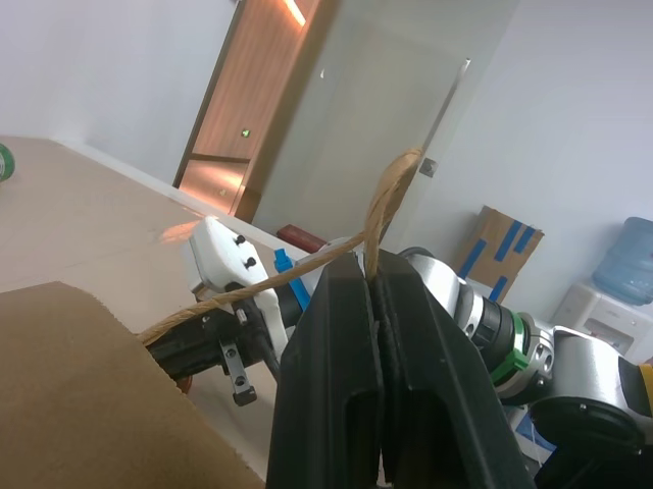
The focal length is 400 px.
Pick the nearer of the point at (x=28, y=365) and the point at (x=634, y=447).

The point at (x=28, y=365)

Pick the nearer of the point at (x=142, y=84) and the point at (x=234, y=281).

The point at (x=234, y=281)

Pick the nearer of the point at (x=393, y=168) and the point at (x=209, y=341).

The point at (x=393, y=168)

